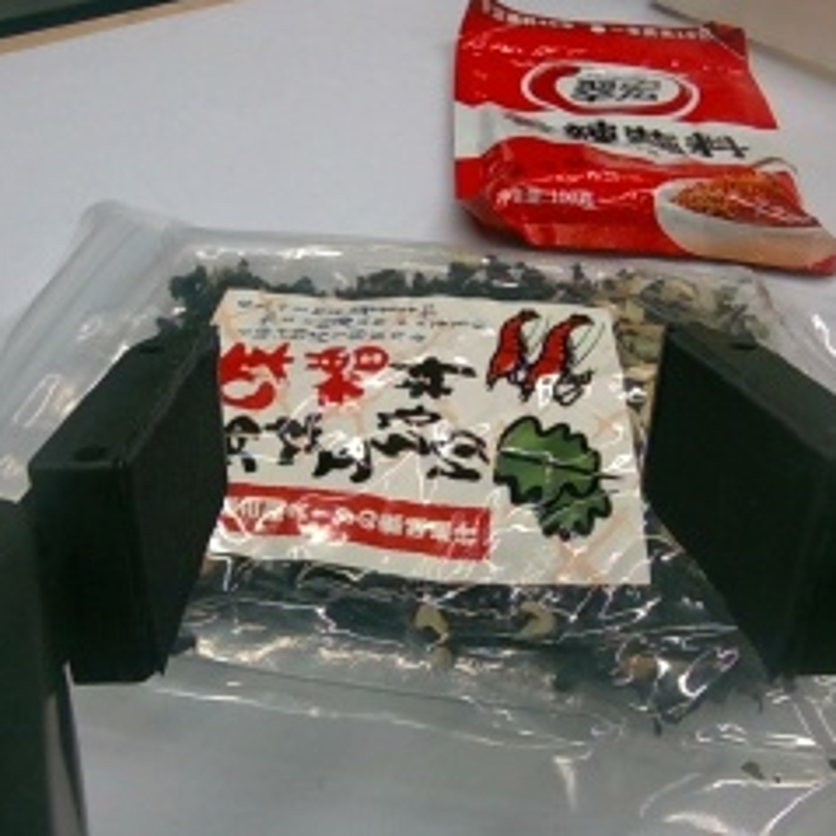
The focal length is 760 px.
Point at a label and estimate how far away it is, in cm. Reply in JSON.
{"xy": [431, 431], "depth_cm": 19.5}
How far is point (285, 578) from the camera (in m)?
0.17
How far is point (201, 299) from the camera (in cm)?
24.7
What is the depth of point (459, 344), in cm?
22.1
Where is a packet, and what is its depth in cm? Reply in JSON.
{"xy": [680, 131], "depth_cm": 35.5}
